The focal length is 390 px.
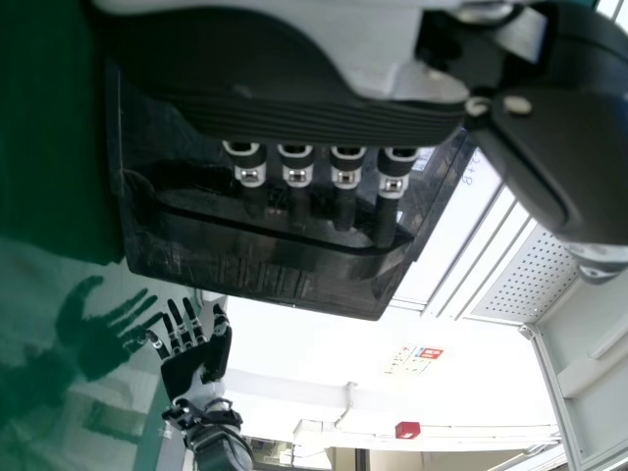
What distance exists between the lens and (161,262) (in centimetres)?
32.0

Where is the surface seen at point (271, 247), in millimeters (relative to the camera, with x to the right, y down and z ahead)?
(-36, 16, 275)

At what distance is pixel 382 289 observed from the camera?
326 millimetres

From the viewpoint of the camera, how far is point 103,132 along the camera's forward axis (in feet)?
0.842

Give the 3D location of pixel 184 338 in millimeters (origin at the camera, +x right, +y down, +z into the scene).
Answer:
(-175, 144, 462)

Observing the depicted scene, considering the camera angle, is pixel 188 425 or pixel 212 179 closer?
pixel 212 179

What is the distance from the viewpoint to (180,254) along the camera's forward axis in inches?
12.30

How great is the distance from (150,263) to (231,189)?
0.121 m

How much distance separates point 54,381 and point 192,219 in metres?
0.168

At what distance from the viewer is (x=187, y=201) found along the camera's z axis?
0.877 ft

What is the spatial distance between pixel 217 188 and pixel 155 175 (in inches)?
1.88

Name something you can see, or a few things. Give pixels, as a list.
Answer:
- white wall (314, 368)
- small red box (407, 430)
- perforated panel (538, 280)

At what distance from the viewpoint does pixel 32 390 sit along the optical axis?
0.665 ft

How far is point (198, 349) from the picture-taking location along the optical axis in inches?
17.43

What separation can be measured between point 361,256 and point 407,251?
43 mm

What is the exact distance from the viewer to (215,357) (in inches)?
16.86

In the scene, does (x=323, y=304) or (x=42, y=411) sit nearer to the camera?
(x=42, y=411)
